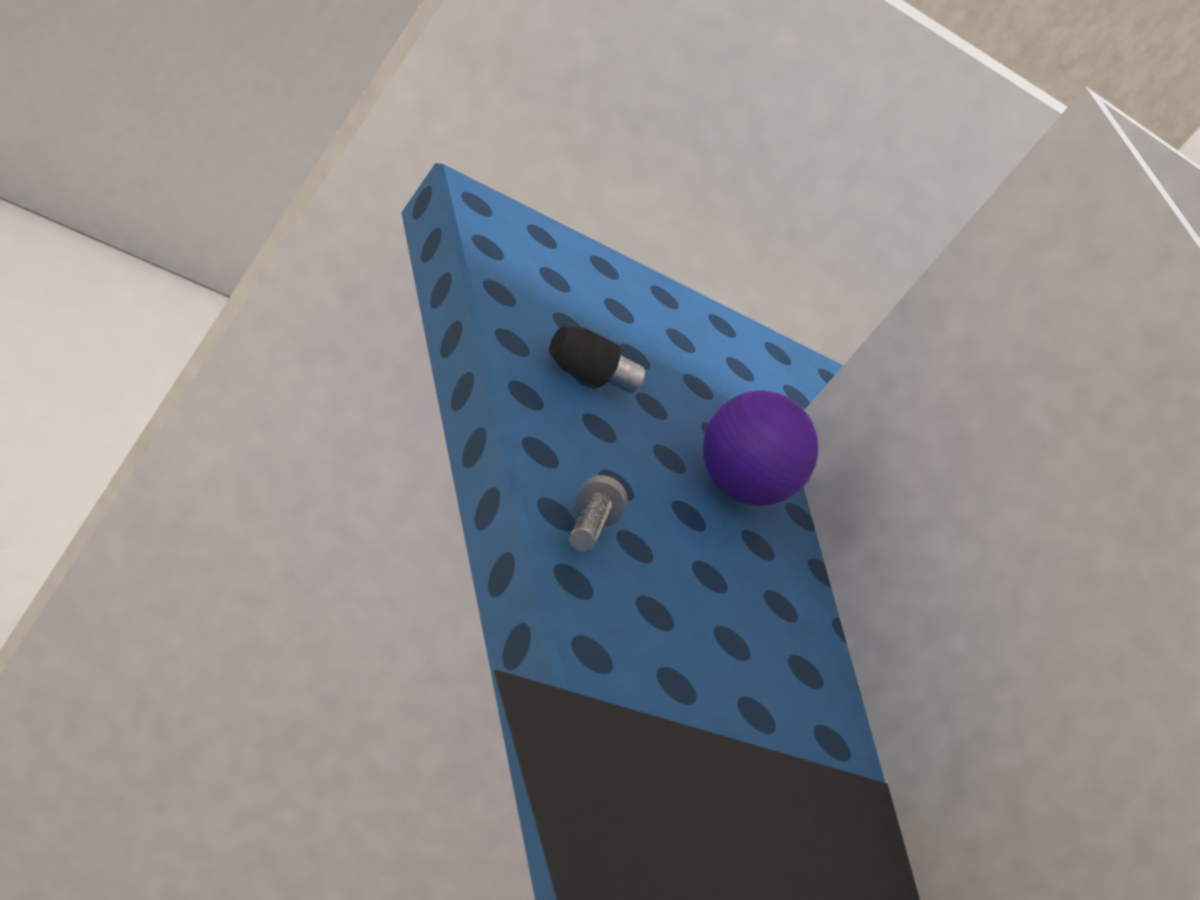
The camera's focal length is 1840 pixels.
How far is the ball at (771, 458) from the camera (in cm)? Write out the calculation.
Physical size ~ 3.9 cm
Edges: (720, 407), (801, 488)
Size in pixels = sqrt((801 - 720)**2 + (488 - 407)**2) = 115 px
Depth = focal length * physical size / size in pixels = 1840 * 3.9 / 115 = 62.4 cm
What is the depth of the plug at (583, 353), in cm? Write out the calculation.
Physical size ~ 3.6 cm
Edges: (552, 338), (642, 382)
Size in pixels = sqrt((642 - 552)**2 + (382 - 338)**2) = 100 px
Depth = focal length * physical size / size in pixels = 1840 * 3.6 / 100 = 66.2 cm
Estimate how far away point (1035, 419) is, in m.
0.58
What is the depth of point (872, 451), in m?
0.65
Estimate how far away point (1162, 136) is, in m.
5.47
